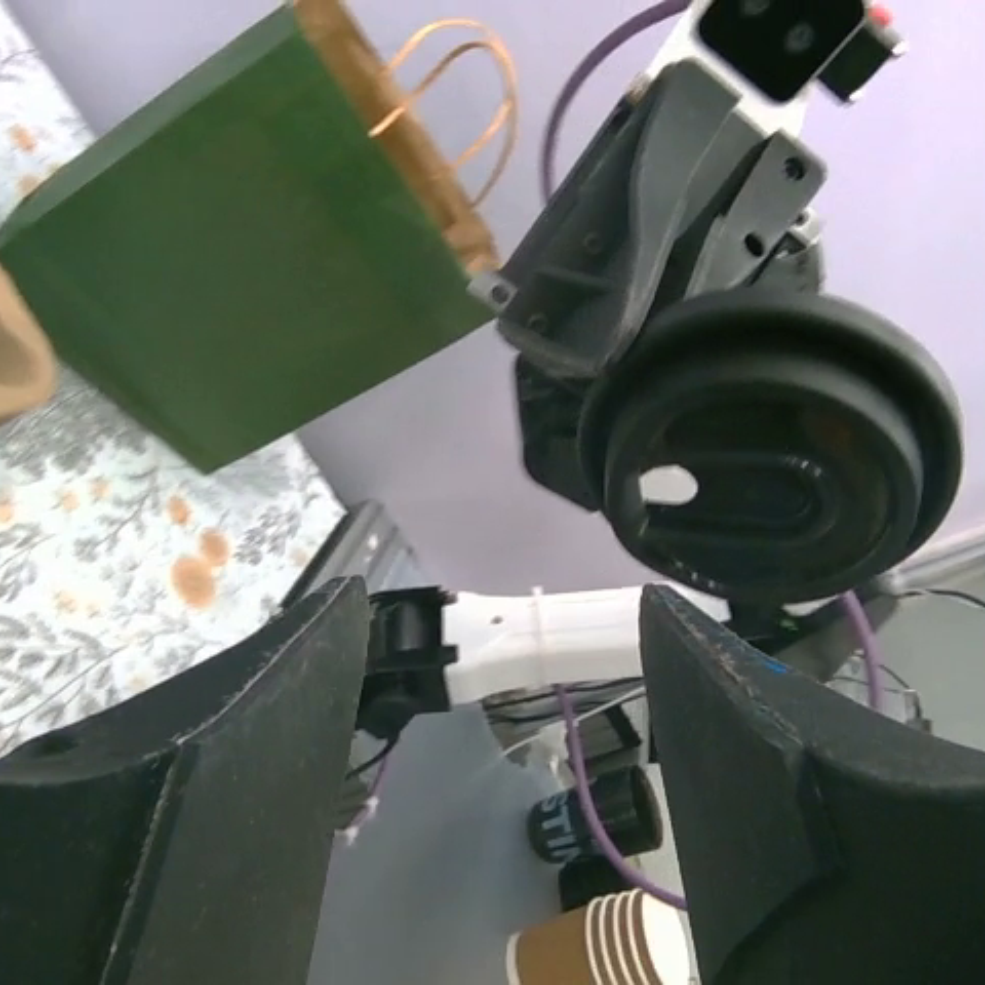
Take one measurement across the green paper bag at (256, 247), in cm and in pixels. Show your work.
True span: about 29.3 cm
Edges: (76, 367), (427, 135)
Apparent span = sqrt((427 - 76)^2 + (367 - 135)^2) = 421 px
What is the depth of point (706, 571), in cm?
21.0
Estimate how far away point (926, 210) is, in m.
0.662
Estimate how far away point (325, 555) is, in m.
0.744
